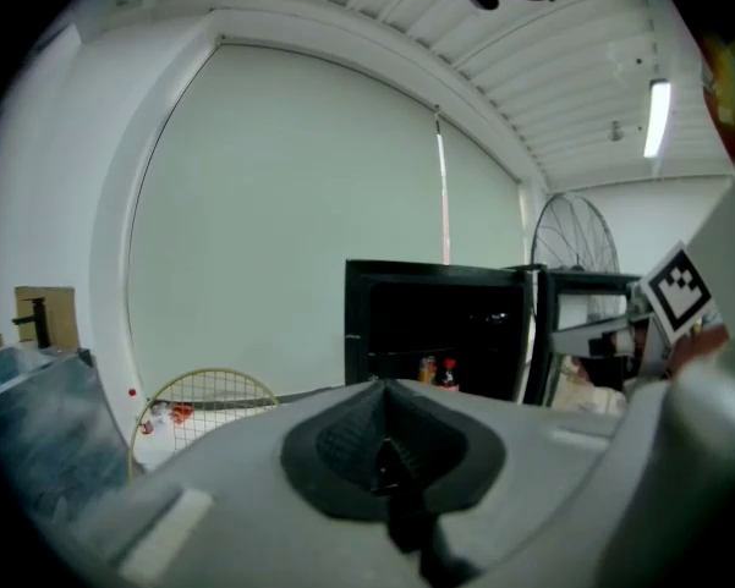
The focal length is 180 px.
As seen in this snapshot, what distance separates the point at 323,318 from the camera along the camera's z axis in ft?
2.83

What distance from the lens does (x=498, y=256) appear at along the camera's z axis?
154.0cm

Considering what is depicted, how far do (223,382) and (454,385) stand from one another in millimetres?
919

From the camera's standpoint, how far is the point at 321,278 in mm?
846

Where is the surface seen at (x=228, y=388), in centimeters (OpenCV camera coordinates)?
(-63.4, 42.7, 68.8)

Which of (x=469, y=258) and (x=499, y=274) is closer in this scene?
(x=499, y=274)

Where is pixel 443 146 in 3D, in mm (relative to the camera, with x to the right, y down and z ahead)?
(587, -1181, 1154)

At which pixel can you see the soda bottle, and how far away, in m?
[446,375], 0.422 m

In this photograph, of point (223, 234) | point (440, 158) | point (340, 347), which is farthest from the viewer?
point (440, 158)

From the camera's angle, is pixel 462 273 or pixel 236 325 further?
pixel 236 325

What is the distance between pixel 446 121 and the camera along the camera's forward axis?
1.17m

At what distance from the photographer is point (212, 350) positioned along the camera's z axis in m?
0.66

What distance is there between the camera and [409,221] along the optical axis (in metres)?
1.04

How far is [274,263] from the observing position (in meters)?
0.75

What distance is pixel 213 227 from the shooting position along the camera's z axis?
62.4cm

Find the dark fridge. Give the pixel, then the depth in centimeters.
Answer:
[432,273], 27.5 centimeters

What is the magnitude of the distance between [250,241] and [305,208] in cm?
28.3

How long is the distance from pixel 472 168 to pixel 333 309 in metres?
1.72

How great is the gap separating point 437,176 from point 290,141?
3.212 ft
